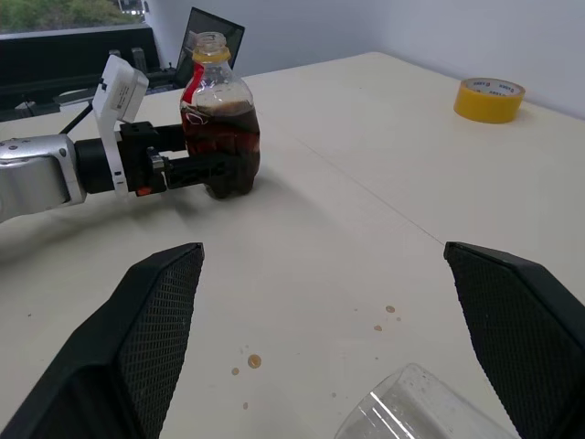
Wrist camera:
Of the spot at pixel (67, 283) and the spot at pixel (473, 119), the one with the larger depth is the spot at pixel (473, 119).
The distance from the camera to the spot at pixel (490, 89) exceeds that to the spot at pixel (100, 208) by 0.179 meters.
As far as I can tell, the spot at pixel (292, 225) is 0.334 meters from the camera.
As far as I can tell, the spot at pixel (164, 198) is 0.367 meters from the camera.
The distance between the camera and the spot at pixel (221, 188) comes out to 0.357 meters.
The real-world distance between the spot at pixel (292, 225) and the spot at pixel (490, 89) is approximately 0.405 meters.
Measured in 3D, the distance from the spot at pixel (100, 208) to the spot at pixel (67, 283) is 0.094 meters.
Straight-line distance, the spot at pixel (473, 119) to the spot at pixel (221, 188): 0.391 meters.
